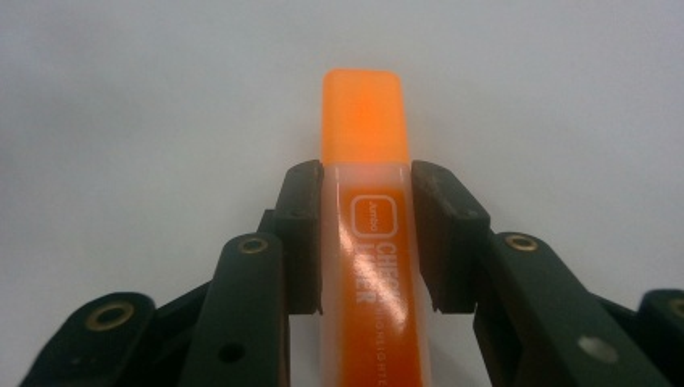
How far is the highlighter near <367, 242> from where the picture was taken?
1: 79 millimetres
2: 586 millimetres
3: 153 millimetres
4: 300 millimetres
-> 1
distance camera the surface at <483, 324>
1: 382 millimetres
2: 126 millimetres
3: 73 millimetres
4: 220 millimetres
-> 3
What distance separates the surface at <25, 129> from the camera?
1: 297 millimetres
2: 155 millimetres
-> 2
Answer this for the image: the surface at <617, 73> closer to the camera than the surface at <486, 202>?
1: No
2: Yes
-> 1
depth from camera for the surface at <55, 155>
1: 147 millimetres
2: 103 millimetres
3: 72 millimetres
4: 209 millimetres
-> 1
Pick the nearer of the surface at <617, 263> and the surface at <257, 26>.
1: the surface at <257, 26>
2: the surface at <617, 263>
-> 2
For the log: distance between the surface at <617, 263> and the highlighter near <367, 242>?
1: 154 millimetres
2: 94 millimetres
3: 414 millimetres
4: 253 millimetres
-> 2
